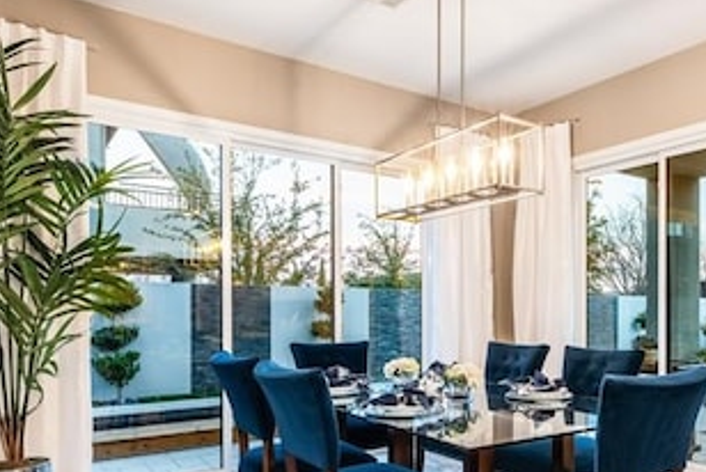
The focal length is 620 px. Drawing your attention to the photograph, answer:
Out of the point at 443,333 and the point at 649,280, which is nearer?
the point at 649,280

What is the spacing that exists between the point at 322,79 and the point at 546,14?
1813mm

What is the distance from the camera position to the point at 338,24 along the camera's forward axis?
4333 millimetres

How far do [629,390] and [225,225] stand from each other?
338 centimetres

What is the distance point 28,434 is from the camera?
151 inches

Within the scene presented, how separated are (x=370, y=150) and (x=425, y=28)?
1140 mm

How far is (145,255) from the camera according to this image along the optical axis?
176 inches

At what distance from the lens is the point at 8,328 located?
11.8 ft

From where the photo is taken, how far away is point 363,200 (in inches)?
205

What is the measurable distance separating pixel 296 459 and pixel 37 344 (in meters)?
1.66

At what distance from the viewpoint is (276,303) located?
4.77m

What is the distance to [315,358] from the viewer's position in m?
4.02

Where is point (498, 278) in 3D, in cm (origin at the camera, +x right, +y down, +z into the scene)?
(135, 39, 560)

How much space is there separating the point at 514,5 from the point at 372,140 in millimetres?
1679

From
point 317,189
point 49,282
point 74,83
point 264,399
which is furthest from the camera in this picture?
point 317,189

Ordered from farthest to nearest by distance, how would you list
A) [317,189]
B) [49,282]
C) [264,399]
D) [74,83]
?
1. [317,189]
2. [74,83]
3. [49,282]
4. [264,399]

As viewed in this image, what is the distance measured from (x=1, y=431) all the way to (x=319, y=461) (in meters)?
2.16

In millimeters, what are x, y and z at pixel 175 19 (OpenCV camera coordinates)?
(-1037, -1316, 4515)

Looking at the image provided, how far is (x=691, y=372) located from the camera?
190 cm

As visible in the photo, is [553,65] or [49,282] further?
[553,65]

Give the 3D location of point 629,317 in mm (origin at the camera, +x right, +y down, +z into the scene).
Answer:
(2171, 628, 4553)

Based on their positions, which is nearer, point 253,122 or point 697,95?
point 697,95

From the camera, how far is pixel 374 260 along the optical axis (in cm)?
521
